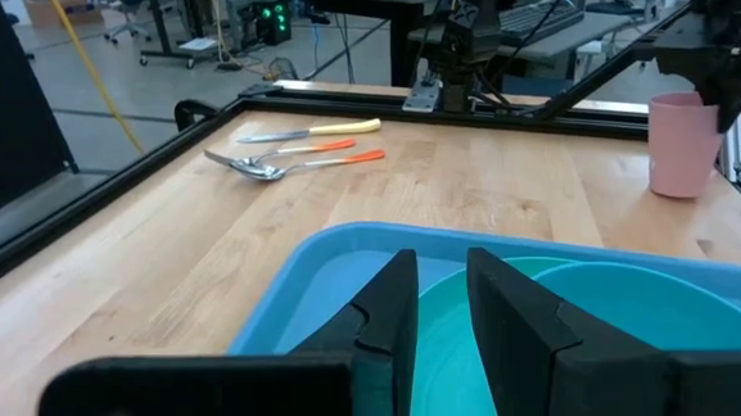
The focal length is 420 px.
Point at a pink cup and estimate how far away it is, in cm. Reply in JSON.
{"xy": [685, 138], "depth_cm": 43.6}
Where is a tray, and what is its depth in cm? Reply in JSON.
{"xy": [334, 262], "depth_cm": 37.7}
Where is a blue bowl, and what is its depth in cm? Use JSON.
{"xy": [656, 306], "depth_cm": 24.8}
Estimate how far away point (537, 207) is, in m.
0.455
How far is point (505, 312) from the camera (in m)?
0.076
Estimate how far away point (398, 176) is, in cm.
51.5
